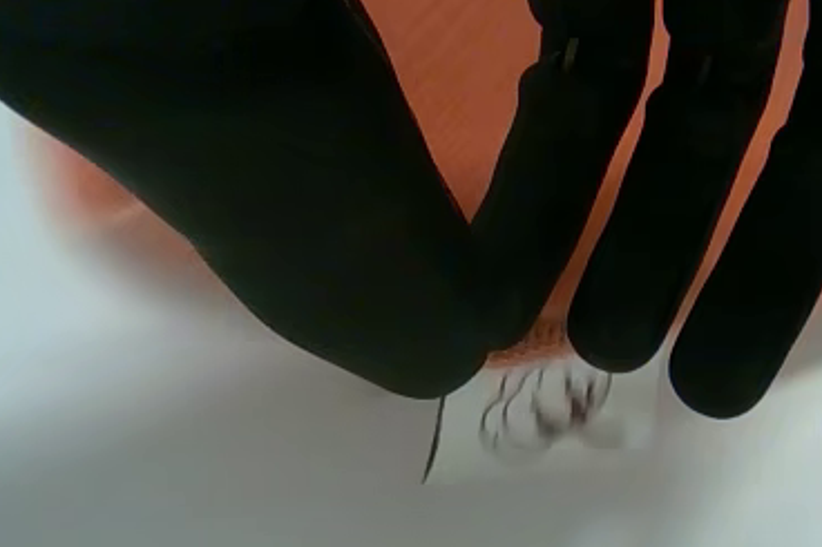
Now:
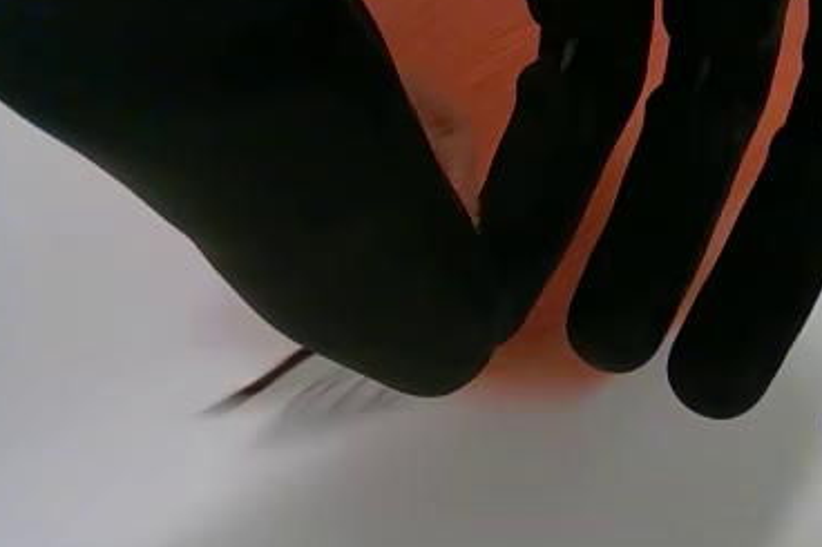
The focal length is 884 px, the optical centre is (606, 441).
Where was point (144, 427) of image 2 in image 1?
out of view
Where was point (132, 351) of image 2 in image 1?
out of view
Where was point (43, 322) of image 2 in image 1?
out of view
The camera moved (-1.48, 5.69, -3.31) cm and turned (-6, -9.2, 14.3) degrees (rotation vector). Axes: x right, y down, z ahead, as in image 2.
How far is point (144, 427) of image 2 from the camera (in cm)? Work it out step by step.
In image 1: out of view, so can't triangulate
Depth by eye ≈ 20.9 cm
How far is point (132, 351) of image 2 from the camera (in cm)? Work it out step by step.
In image 1: out of view, so can't triangulate
Depth by eye ≈ 21.7 cm
